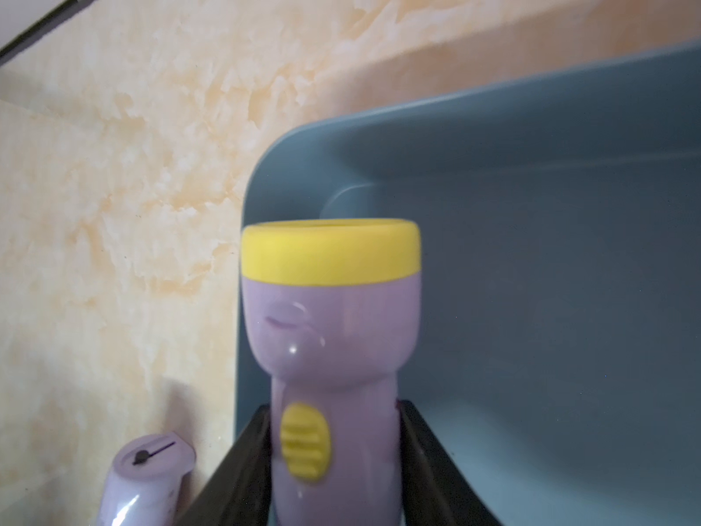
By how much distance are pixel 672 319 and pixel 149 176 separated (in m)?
0.26

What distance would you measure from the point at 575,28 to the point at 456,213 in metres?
0.06

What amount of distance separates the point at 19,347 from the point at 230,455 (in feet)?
1.19

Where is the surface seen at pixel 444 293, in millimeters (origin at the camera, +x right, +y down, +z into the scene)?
(34, 10, 110)

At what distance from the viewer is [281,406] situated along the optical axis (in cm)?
7.1

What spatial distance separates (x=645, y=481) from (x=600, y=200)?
7.4cm

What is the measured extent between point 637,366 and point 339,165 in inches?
4.22

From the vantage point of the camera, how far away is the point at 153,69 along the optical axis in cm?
19.6

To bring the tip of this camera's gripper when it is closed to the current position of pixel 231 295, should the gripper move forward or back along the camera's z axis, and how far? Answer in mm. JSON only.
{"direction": "forward", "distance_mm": 65}

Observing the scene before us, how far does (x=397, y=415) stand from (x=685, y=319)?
82mm

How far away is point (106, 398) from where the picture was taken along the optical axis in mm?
211

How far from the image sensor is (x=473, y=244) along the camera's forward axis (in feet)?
0.35

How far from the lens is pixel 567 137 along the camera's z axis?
8.4cm

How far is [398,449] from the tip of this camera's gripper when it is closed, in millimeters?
24

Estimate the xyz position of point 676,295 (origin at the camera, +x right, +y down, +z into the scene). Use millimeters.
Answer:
(89, 8, 85)

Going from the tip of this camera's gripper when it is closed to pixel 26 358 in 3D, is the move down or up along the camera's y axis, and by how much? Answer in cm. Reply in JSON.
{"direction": "down", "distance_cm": 3.8}

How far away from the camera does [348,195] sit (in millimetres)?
128

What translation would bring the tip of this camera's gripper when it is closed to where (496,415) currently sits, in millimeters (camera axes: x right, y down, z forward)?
(53, -1, 6)

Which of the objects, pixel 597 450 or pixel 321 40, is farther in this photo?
pixel 321 40

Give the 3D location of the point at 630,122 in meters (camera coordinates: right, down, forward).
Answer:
(0.070, -0.033, 0.076)

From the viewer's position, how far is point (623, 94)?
0.07 meters

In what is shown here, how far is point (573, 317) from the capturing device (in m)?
0.09

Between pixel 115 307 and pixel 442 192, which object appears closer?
pixel 442 192

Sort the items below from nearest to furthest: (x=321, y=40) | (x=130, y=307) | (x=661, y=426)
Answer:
(x=661, y=426)
(x=321, y=40)
(x=130, y=307)

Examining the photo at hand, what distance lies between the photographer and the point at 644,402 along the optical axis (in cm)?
8.7

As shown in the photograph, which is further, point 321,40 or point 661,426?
point 321,40

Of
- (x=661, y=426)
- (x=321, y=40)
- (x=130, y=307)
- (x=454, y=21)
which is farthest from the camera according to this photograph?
(x=130, y=307)
